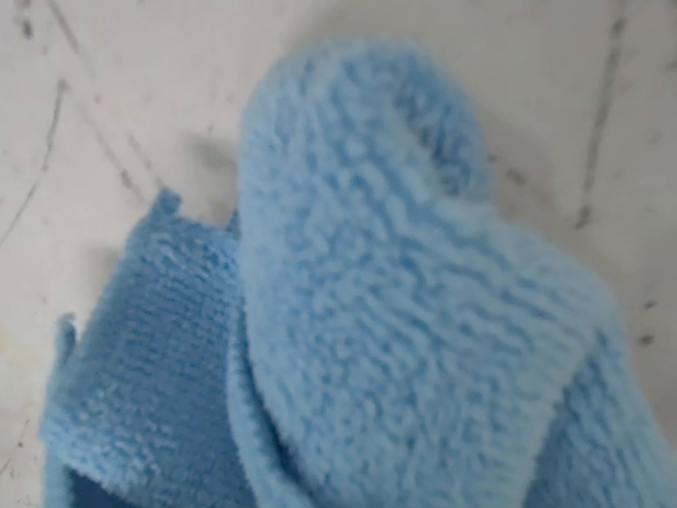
Tell me the distance from the viewpoint to pixel (65,229).
[A] 49 mm
[B] 114 mm
[C] 32 mm
[D] 75 mm
Answer:
B
Is it the case that pixel (450,25) lies farther from the camera than pixel (46,200)?
[A] Yes
[B] No
Answer:
B
Determine whether pixel (94,212) is positioned at a distance of less than 51 mm from the camera.
[A] Yes
[B] No
Answer:
B
camera to pixel (425,23) distance pls
[A] 59 mm
[B] 121 mm
[C] 41 mm
[D] 84 mm
Answer:
D
